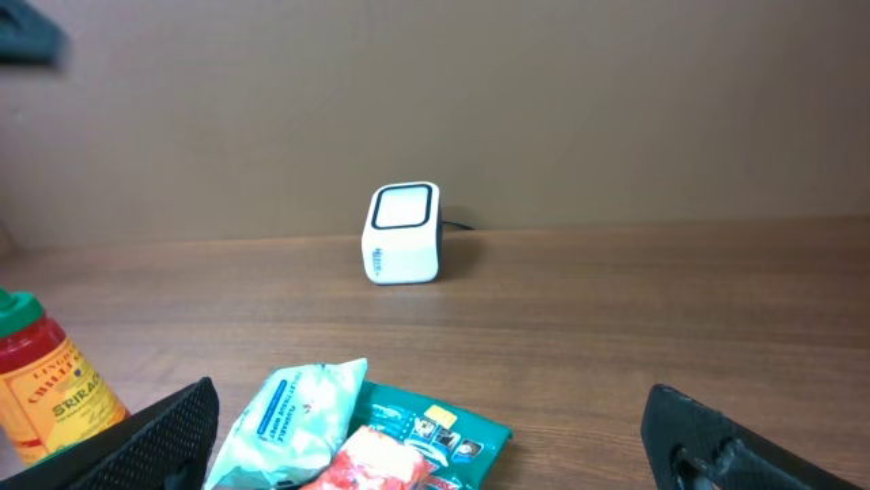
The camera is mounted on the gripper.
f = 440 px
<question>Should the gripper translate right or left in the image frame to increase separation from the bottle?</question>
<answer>right</answer>
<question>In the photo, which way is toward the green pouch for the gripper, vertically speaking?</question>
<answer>down</answer>
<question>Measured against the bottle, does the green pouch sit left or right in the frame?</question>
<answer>right</answer>
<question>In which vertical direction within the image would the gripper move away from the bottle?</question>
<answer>up</answer>
